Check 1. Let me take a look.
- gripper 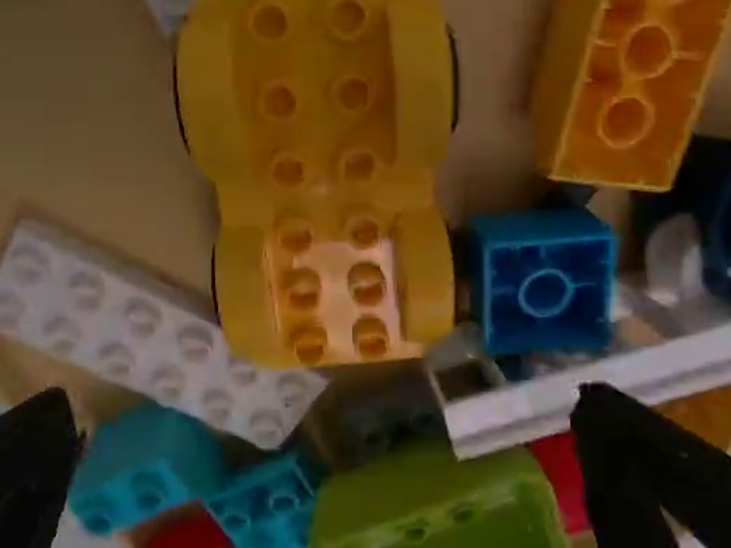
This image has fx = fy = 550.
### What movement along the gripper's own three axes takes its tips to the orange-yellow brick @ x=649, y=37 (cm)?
right: 7.5, up: 5.5, forward: 6.2

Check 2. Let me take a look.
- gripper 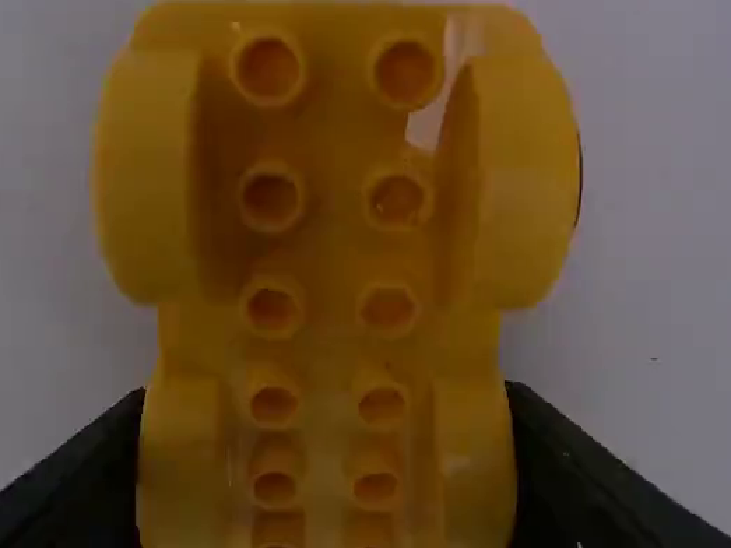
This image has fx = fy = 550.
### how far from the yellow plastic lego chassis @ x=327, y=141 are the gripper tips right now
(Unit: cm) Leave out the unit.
5.2

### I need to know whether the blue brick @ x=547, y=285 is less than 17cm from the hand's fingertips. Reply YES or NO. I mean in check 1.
YES

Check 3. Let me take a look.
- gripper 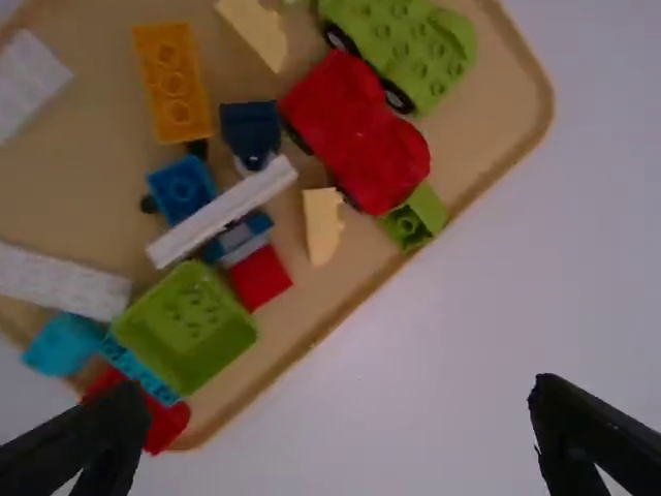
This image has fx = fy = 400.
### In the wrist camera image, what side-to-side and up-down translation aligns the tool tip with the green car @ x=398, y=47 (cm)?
right: 3.5, up: 7.7

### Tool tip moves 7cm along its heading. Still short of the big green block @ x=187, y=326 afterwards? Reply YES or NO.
YES

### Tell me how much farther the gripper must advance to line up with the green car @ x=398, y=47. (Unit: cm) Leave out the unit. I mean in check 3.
20.2

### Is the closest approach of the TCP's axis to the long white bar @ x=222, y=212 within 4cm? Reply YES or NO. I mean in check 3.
NO

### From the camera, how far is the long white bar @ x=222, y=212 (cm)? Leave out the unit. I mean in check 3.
23.2

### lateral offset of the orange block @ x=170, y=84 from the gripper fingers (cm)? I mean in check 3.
left: 9.7

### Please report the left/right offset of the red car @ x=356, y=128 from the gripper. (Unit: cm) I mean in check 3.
right: 1.0

